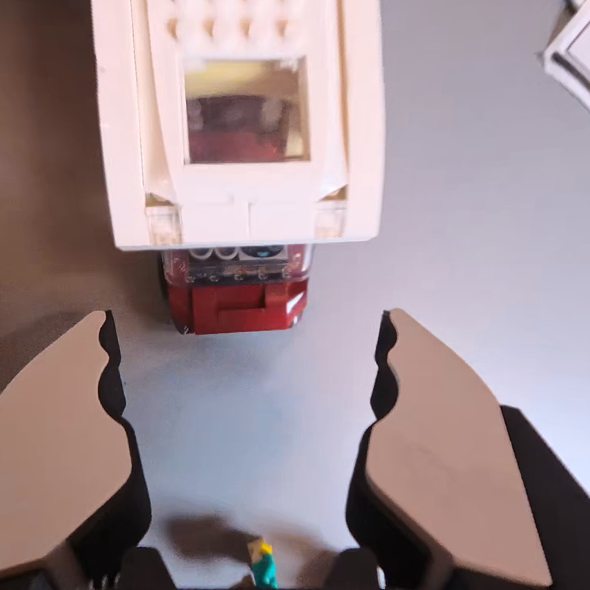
I'd like the distance from the camera to point 493,442. Use centimetres.
Around 8.1 centimeters

I'd like the distance from the camera to point 511,478. Use centimetres.
Around 7.4 centimeters

I'd like the distance from the camera to point 390,295. Use centimetres.
Around 19.3 centimeters

I'd like the distance from the camera to point 101,85. Use centimetres.
Around 9.1 centimeters

I'd like the distance from the camera to point 16,329. Use centimetres.
Around 15.7 centimeters

I'd like the distance from the camera to point 495,151. Use centimetres.
Around 20.7 centimeters

What distance is point 83,37 from the camera at in centimetres?
Around 17.0 centimeters

